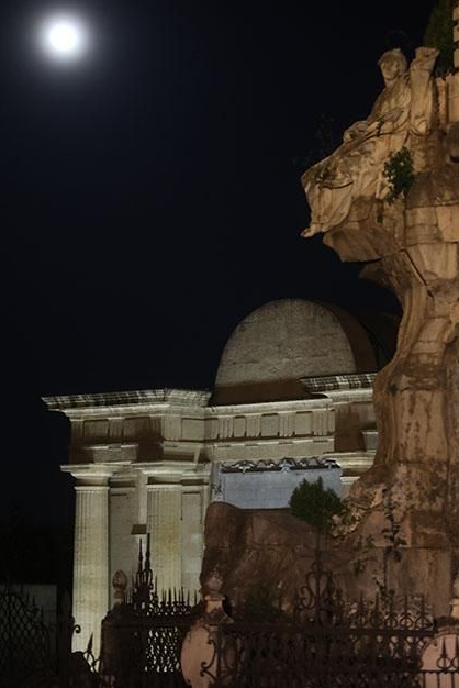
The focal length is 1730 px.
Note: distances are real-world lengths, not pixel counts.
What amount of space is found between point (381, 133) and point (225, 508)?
15.1 feet

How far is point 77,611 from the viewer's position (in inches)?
1474

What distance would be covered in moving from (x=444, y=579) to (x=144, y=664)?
3317 mm

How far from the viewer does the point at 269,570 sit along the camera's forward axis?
19011 mm

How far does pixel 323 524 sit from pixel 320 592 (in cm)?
266

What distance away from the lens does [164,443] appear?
37115 mm

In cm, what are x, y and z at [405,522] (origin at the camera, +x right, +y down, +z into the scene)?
(192, 194, 1878)

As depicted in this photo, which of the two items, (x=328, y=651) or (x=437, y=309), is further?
(x=437, y=309)

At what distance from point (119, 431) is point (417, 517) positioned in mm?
19760

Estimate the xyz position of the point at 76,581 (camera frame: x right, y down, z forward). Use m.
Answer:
(-3.35, 5.20, 37.83)

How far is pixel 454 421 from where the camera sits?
18.8m

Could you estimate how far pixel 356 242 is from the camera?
1994 cm

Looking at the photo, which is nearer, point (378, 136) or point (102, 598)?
point (378, 136)

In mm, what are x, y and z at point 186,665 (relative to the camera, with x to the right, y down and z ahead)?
(-402, 2977, 16035)

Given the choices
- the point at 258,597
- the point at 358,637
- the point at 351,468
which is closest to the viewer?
the point at 358,637

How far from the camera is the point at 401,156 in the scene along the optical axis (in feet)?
63.3

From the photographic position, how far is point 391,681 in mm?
15328

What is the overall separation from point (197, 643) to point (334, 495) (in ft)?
42.7

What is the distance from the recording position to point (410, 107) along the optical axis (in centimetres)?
1940

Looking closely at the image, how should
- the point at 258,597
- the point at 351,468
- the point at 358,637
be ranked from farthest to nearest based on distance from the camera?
the point at 351,468 > the point at 258,597 > the point at 358,637

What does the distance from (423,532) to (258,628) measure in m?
3.57

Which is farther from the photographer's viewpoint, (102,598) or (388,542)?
(102,598)

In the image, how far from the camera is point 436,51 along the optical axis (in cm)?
1950
